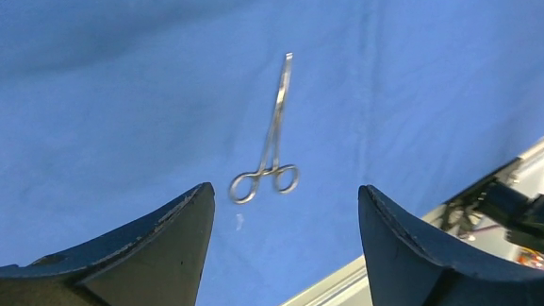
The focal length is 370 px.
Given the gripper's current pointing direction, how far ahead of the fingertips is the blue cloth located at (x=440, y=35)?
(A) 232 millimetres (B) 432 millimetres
A
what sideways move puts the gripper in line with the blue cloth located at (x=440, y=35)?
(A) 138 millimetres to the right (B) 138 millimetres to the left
A
